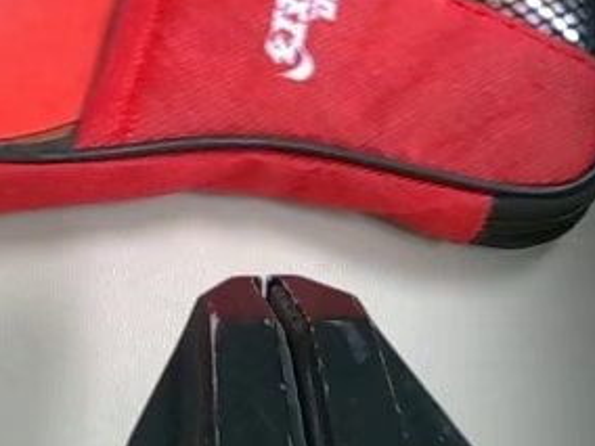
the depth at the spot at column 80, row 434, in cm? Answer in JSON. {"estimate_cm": 15.1}
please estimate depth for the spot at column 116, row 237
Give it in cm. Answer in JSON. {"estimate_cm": 17.3}
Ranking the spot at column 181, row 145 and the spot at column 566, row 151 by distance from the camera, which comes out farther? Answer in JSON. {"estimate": "spot at column 566, row 151"}
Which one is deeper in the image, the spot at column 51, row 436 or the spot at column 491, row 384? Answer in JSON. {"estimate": "spot at column 491, row 384"}
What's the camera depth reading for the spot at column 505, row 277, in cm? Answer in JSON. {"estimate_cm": 19.5}
